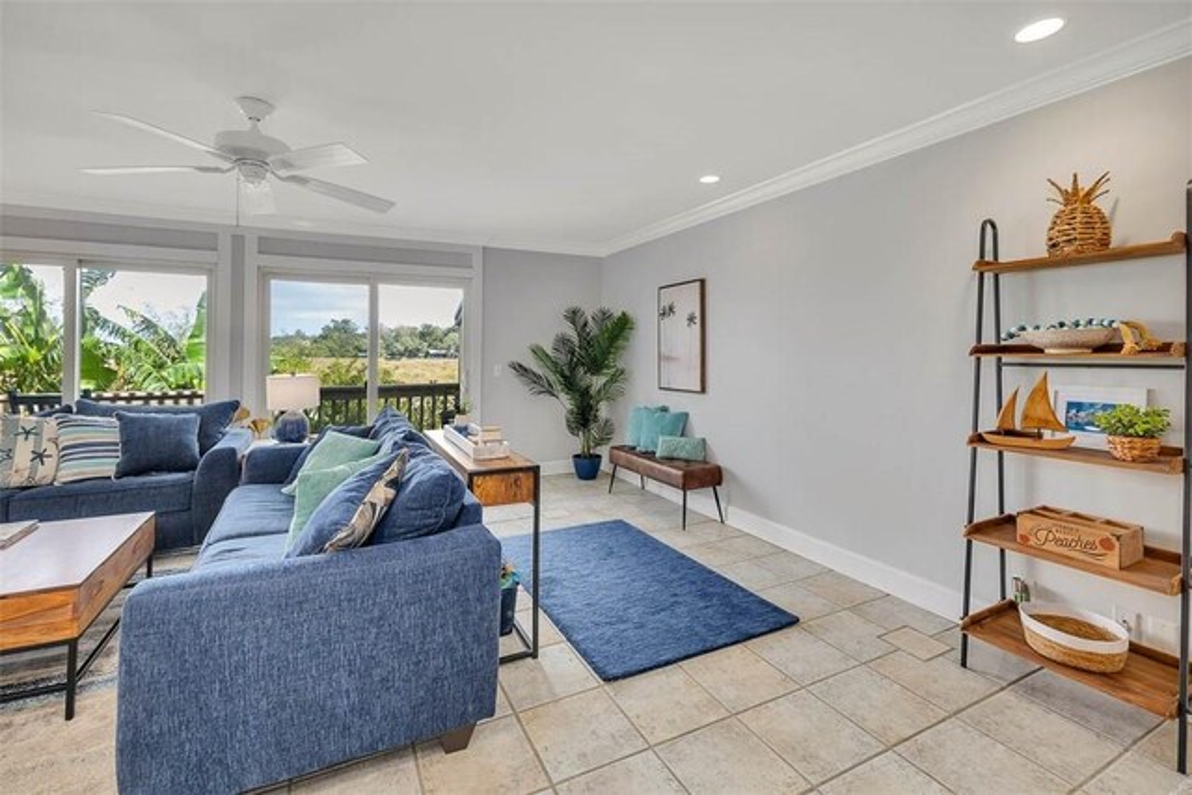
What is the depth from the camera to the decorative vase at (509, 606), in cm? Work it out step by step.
Edges: (509, 585), (506, 635)
Real size across the view ≈ 22.1 cm
Size in pixels = √((509 − 506)² + (635 − 585)²) = 50 px
Focal length ≈ 550 px
Depth = focal length × real size / size in pixels = 550 × 22.1 / 50 = 243.1 cm
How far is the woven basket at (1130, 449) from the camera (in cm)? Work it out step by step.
Edges: (1108, 448), (1160, 451)
Real size across the view ≈ 18.1 cm
Size in pixels = √((1160 − 1108)² + (451 − 448)²) = 52 px
Depth = focal length × real size / size in pixels = 550 × 18.1 / 52 = 191.4 cm
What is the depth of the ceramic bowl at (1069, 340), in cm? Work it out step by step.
Edges: (1021, 338), (1117, 334)
Real size across the view ≈ 35.6 cm
Size in pixels = √((1117 − 1021)² + (338 − 334)²) = 96 px
Depth = focal length × real size / size in pixels = 550 × 35.6 / 96 = 204.0 cm
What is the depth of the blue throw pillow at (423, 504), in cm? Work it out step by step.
Edges: (435, 454), (392, 542)
Real size across the view ≈ 32.0 cm
Size in pixels = √((435 − 392)² + (542 − 454)²) = 98 px
Depth = focal length × real size / size in pixels = 550 × 32.0 / 98 = 179.6 cm
